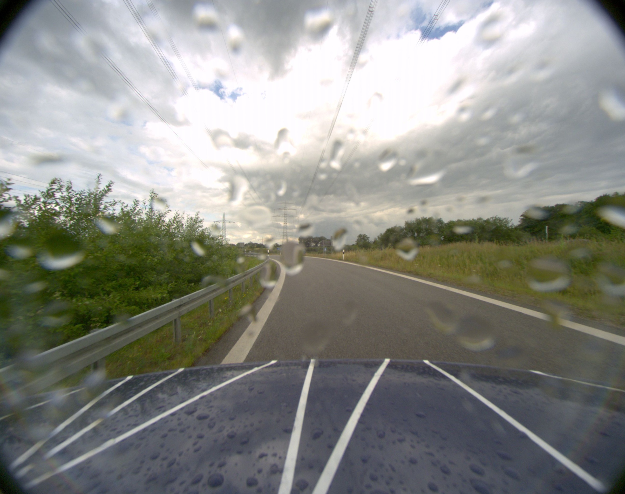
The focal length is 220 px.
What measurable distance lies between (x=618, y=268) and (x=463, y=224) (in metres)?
46.4

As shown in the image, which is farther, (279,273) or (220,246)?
(279,273)

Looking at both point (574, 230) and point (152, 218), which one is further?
point (574, 230)

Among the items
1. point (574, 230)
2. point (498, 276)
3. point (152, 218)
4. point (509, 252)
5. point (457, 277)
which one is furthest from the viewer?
point (574, 230)

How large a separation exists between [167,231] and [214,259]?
2085 mm

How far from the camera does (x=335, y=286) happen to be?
858 centimetres

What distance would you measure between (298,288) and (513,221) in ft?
183

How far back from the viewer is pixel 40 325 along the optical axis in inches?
124

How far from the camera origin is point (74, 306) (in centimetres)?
377

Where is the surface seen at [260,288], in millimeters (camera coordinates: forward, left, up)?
(8727, 2134, -1532)

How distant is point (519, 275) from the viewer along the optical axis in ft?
31.5

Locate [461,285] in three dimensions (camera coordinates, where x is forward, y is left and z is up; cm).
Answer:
(814, -549, -134)

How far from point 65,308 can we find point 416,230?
186 feet

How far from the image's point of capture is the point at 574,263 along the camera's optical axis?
27.2 feet

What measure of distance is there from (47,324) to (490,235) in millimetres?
57428

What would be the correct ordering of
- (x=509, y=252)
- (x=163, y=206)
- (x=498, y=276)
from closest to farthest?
(x=163, y=206), (x=498, y=276), (x=509, y=252)

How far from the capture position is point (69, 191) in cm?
650

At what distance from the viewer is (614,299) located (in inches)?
240

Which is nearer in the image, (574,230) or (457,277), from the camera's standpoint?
(457,277)

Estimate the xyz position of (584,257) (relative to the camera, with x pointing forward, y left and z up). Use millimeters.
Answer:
(8301, -10246, -320)

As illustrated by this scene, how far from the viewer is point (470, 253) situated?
13.8 m

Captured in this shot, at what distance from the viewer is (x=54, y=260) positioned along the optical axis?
3979 millimetres

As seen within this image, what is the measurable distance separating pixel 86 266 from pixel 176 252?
117 inches
